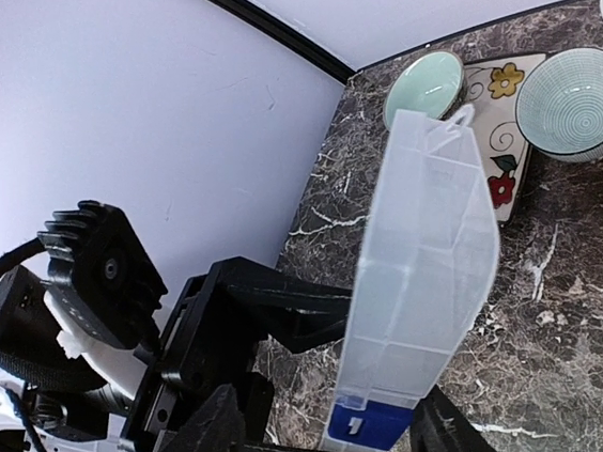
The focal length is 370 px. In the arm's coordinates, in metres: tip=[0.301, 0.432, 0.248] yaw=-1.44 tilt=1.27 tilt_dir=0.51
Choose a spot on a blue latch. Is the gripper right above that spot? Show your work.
Blue latch: pixel (376, 426)
Where the gripper would land: (565, 403)
Error right in the image ≈ 0.014 m, ignoring height (the point only appears left of the landing spot because of the viewpoint)
Error up in the image ≈ -0.008 m
Image right, in the arm's axes = (cos(yaw), sin(yaw)) = (cos(-1.44), sin(-1.44)) = (0.130, -0.991)
Image up, in the arm's axes = (-sin(yaw), cos(yaw)) = (0.991, 0.130)
Move = error right * image right + error up * image up = 0.014 * (0.130, -0.991) + (-0.008) * (0.991, 0.130) = (-0.006, -0.015) m
Target = tip + move = (0.301, 0.432) + (-0.006, -0.015) = (0.295, 0.417) m
Length of the move = sqrt((-0.006)^2 + (-0.015)^2) = 0.016 m
Lined up (within 0.02 m)? 0.016 < 0.02, so yes
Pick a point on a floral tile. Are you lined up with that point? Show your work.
Floral tile: pixel (496, 79)
Where the gripper would land: (565, 403)
Error right in the image ≈ 0.050 m, ignoring height (the point only appears left of the landing spot because of the viewpoint)
Error up in the image ≈ 0.345 m
Image right, in the arm's axes = (cos(yaw), sin(yaw)) = (cos(-1.44), sin(-1.44)) = (0.130, -0.991)
Image up, in the arm's axes = (-sin(yaw), cos(yaw)) = (0.991, 0.130)
Move = error right * image right + error up * image up = 0.050 * (0.130, -0.991) + 0.345 * (0.991, 0.130) = (0.348, -0.005) m
Target = tip + move = (0.301, 0.432) + (0.348, -0.005) = (0.649, 0.427) m
Length of the move = sqrt(0.348^2 + (-0.005)^2) = 0.348 m
Lined up (within 0.02 m)? 0.348 >= 0.02, so no
